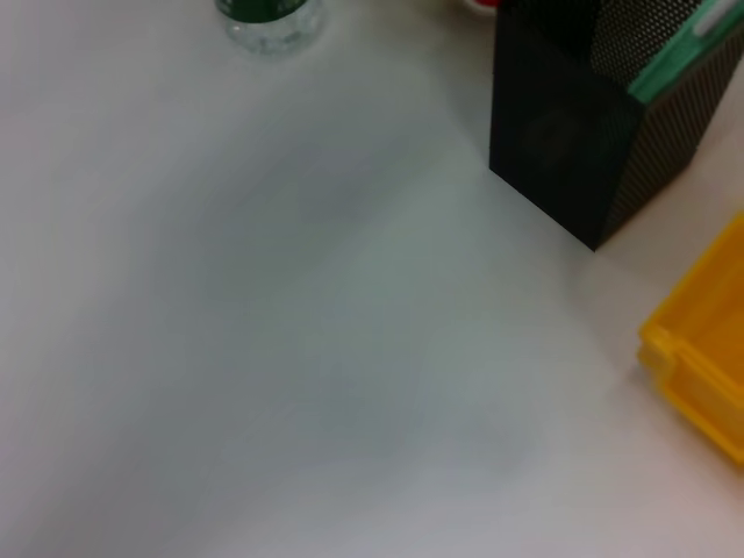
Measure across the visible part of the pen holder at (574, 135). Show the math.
Real size ≈ 9.4 cm
Opposite edges: (491, 124), (708, 124)
Size in pixels = 708 - 491 = 217 px
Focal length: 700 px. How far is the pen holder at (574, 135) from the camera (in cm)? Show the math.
Distance from the camera = focal length * real size / size in pixels = 700 * 9.4 / 217 = 30.3 cm
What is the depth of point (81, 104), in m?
0.417
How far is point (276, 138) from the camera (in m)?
0.390
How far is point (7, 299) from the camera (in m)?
0.367
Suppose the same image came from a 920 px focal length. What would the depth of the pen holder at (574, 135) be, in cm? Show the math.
Distance from the camera = focal length * real size / size in pixels = 920 * 9.4 / 217 = 39.9 cm
